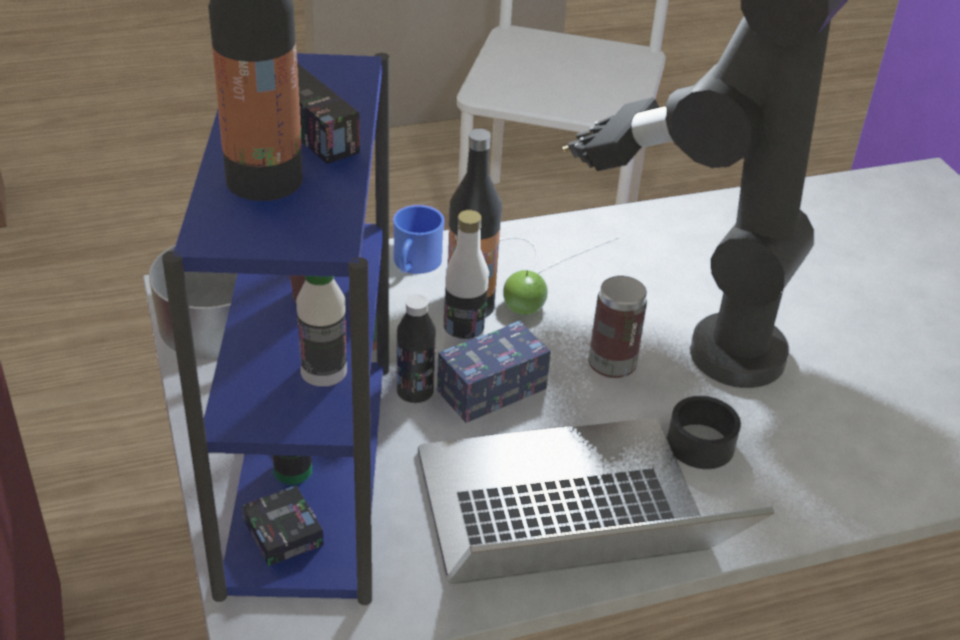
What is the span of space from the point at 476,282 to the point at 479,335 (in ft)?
0.332

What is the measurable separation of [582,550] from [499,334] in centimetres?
42.4

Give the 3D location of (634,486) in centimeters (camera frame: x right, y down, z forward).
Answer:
(19.9, 21.5, 158.0)

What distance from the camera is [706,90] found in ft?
4.923

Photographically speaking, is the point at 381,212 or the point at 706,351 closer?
the point at 381,212

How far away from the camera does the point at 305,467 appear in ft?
5.058

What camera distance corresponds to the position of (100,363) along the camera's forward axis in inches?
107.55

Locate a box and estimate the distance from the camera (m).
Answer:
(282, 525), 1.460 m

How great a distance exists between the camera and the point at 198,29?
156.54 inches

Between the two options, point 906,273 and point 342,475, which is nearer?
point 342,475

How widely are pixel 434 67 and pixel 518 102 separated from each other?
75.4 centimetres

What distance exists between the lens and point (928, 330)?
1876 millimetres

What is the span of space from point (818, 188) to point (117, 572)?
146.4cm

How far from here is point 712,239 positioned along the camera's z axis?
6.671ft

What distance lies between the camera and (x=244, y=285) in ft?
4.828

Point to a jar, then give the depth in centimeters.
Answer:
(618,326), 168.9 centimeters

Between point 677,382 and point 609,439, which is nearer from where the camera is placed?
point 609,439

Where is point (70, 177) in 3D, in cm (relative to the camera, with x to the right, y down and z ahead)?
(-109.9, -38.2, 328.9)

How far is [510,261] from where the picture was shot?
196.0 cm
